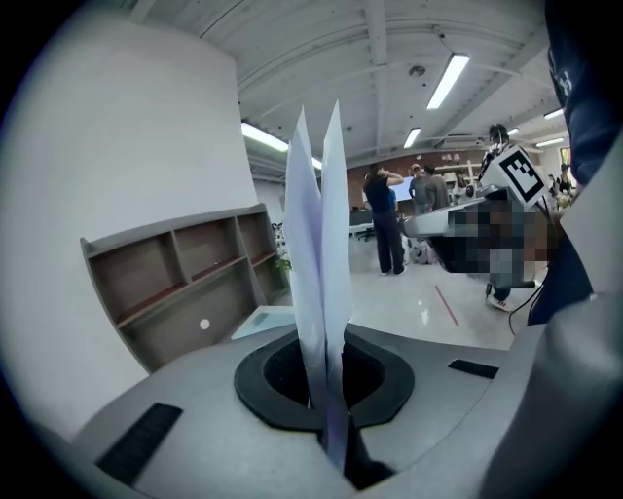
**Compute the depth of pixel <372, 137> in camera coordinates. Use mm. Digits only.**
3248

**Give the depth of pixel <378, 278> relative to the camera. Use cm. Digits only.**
215.2

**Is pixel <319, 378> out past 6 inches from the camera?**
No.

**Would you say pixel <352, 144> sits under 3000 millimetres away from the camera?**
No.

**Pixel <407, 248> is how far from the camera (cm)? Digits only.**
236.1

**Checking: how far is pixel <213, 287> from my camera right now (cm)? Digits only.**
64.0

